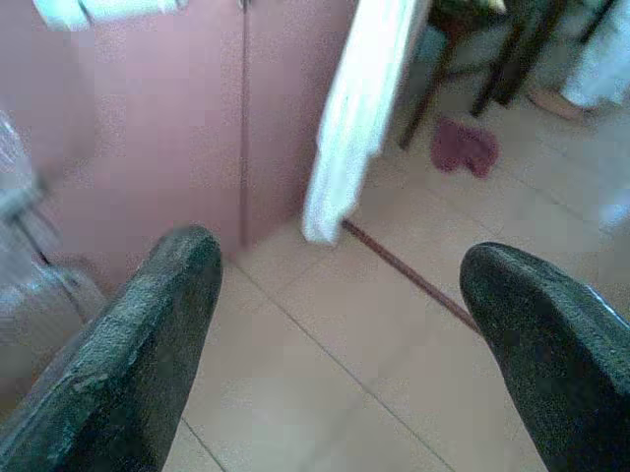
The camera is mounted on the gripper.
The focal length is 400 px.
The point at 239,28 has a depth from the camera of 530 millimeters.
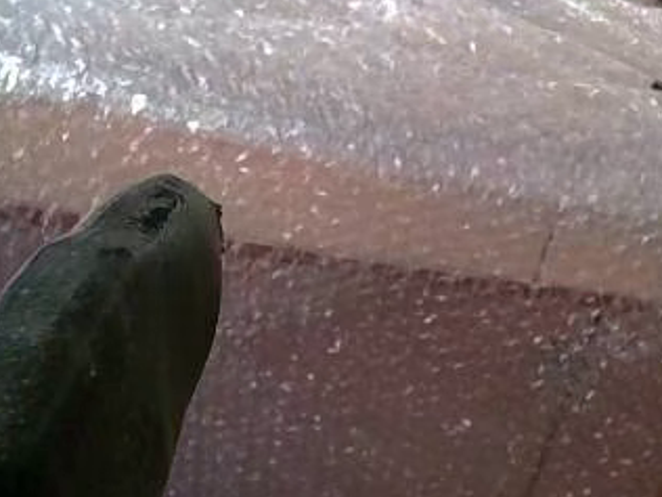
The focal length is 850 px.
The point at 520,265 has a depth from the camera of 349 millimeters.
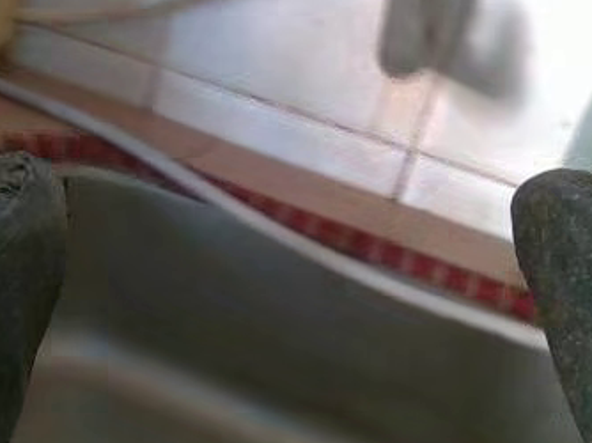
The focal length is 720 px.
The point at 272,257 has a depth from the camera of 430 millimeters.
